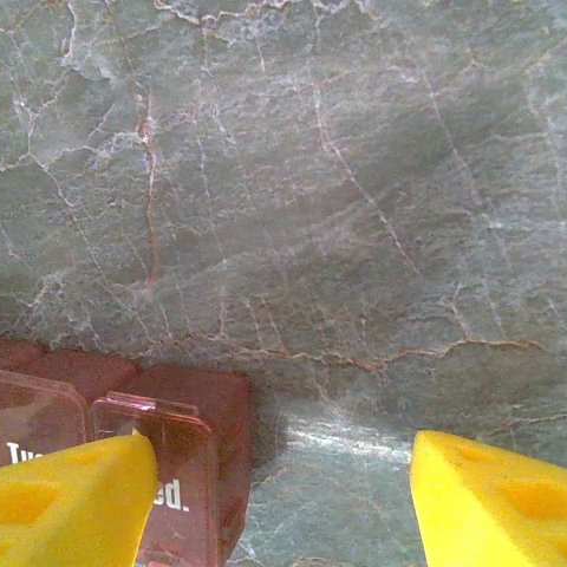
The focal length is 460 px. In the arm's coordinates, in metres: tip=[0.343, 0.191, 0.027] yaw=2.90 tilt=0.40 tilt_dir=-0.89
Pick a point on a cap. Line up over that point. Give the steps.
Cap: at (36, 416)
Going straight down, the gripper lands at: (298, 423)
Error right in the picture: about -0.052 m
Error up in the picture: about 0.005 m
Picture right, in the arm's axes = (cos(yaw), sin(yaw)) = (cos(2.90), sin(2.90)) = (-0.971, 0.239)
Picture up, in the arm's axes = (-sin(yaw), cos(yaw)) = (-0.239, -0.971)
Move = error right * picture right + error up * picture up = -0.052 * (-0.971, 0.239) + 0.005 * (-0.239, -0.971) = (0.049, -0.017) m
Target = tip + move = (0.343, 0.191) + (0.049, -0.017) = (0.392, 0.174) m
Distance to move = sqrt(0.049^2 + (-0.017)^2) = 0.052 m
Lined up before the move (within 0.02 m)? 0.052 >= 0.02, so no
